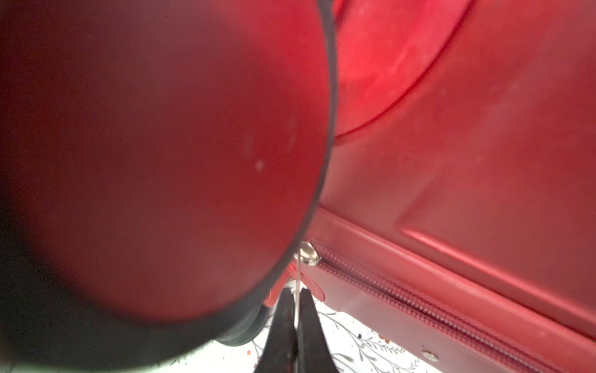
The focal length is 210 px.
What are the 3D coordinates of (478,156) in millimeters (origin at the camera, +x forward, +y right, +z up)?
(55, 49, 7)

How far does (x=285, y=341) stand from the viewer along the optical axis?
0.218 ft

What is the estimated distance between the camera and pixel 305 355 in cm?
6.2

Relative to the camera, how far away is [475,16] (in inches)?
1.84

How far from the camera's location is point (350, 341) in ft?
0.600

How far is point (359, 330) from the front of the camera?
188 mm

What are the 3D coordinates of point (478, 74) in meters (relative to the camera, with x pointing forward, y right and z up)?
(0.049, 0.043, 0.024)

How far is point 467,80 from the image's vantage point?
0.050m

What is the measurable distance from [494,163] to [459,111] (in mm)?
16

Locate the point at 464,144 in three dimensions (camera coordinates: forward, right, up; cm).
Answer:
(5.5, 4.5, 1.0)

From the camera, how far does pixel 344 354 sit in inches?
6.99

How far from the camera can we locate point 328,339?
183 millimetres

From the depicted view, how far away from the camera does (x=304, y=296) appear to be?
3.36 inches
